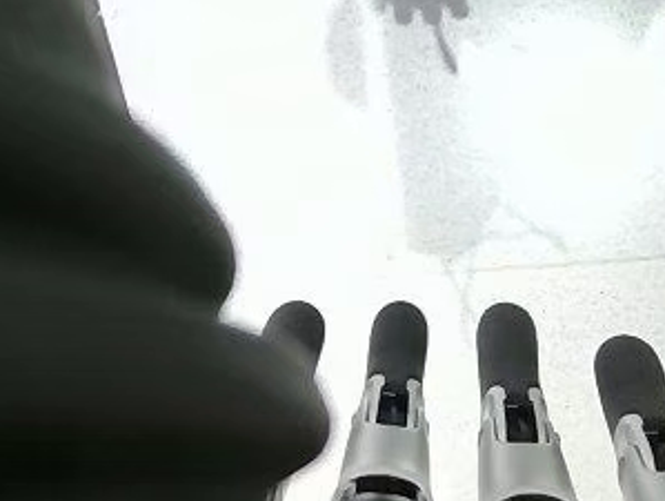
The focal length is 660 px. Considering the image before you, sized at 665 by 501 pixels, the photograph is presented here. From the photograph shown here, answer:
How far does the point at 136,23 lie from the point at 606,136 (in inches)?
16.47

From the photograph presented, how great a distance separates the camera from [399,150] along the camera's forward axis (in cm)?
60.2

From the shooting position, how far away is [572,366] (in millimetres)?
628

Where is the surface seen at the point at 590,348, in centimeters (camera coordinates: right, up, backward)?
(25.0, -9.4, -61.9)

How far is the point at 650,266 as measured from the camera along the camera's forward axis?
23.01 inches

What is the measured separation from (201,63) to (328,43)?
11.5 cm

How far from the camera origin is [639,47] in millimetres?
537

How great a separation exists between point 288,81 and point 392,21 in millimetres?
104

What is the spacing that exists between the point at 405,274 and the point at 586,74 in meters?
0.235

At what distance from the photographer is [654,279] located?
0.587 m

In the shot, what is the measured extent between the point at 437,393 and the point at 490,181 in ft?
0.732

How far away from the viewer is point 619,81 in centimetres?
54.8

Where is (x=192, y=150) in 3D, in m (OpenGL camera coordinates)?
(-0.128, 0.092, -0.638)

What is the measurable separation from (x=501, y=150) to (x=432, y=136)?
0.062m

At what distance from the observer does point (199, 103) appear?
2.048 feet

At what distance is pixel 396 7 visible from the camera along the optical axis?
0.569 m

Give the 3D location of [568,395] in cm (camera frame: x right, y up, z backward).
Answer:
(23.6, -14.4, -63.7)

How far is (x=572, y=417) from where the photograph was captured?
64.3 cm
